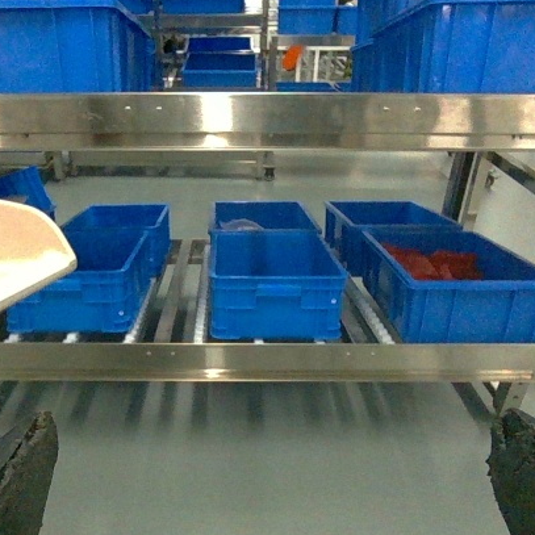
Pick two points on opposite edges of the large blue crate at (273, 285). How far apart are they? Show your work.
True size ≈ 30.9 cm
Opposite edges: (210, 285), (343, 285)
Size in the image = 343 - 210 = 133 px
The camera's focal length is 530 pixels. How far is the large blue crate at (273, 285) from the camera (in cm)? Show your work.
Distance = focal length × true size / size in the image = 530 × 30.9 / 133 = 123.1 cm
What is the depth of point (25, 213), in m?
0.290
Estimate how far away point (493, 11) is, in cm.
89.7
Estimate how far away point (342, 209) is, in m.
2.017
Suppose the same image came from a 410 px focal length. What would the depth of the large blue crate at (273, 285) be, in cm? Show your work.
Distance = focal length × true size / size in the image = 410 × 30.9 / 133 = 95.3 cm
